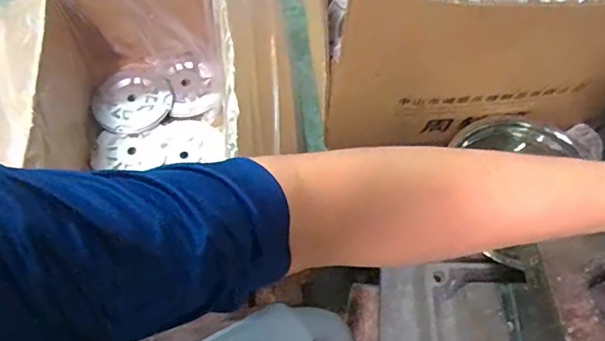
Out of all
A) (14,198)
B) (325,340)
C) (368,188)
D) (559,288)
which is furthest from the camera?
(325,340)

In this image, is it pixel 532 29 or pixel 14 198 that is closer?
pixel 14 198

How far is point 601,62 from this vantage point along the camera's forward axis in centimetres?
65.4

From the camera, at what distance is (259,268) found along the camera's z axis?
331 mm

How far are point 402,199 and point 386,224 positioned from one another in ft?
0.067

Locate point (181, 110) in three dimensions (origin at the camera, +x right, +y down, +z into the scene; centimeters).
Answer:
(-21.5, -10.6, 91.3)

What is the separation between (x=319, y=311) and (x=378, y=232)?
384mm

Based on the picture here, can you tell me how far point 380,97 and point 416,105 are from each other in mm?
51

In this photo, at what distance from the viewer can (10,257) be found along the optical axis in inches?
8.04

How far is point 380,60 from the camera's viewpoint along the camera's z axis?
2.140ft

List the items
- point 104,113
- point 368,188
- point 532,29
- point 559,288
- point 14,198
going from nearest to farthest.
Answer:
point 14,198
point 368,188
point 559,288
point 532,29
point 104,113

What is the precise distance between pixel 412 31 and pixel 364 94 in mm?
137

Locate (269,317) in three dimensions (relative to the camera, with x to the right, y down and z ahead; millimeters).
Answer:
(-42, 184, 646)

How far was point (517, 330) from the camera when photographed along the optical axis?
24.61 inches

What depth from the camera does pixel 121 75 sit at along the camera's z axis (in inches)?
36.59

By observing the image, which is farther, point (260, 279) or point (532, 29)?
point (532, 29)

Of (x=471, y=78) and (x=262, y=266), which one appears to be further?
(x=471, y=78)

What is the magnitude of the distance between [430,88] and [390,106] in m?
0.063

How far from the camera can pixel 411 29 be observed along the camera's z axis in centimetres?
58.9

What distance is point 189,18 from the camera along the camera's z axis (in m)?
0.891

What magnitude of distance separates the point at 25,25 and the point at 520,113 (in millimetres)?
737

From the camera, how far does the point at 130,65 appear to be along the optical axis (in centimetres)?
94.1

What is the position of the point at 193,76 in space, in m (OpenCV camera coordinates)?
(-0.199, -0.171, 0.940)
